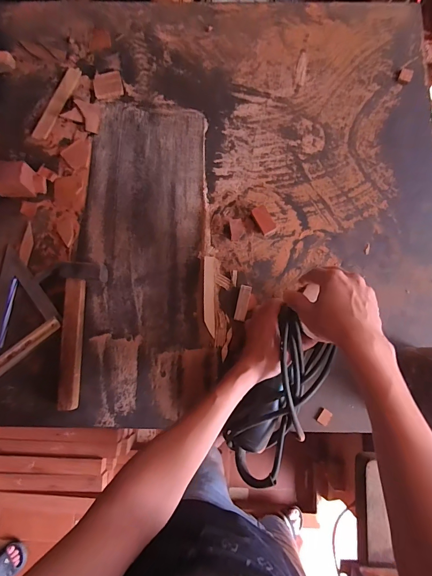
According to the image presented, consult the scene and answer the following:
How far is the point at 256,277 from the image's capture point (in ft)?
1.92

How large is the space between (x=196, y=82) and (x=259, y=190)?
26.8cm

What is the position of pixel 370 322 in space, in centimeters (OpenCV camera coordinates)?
(16.7, 3.7, 34.7)

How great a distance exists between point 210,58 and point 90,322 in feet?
1.92

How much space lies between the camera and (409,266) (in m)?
0.59

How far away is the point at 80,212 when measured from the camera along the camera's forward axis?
60.9 cm

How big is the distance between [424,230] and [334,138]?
245 millimetres

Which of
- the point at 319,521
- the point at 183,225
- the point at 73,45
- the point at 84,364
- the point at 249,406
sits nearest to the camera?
the point at 249,406

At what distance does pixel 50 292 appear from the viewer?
1.857ft

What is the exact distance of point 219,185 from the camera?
0.62 metres

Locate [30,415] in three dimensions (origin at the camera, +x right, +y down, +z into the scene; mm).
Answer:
(-312, 215, 534)

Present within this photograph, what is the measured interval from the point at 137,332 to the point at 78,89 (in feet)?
1.69

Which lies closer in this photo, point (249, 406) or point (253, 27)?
point (249, 406)

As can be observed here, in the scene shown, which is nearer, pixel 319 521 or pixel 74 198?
pixel 74 198

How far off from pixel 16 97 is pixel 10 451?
1.16 meters

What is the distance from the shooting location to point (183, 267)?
588 millimetres

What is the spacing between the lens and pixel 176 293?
57.8cm

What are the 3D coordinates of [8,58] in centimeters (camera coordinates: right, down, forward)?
(-21.4, -23.6, 33.6)

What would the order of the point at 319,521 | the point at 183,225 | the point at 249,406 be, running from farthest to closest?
1. the point at 319,521
2. the point at 183,225
3. the point at 249,406

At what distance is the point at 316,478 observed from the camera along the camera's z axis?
122.0 cm

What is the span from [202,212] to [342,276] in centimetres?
31.4

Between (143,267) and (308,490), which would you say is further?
(308,490)

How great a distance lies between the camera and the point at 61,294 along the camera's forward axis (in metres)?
0.55
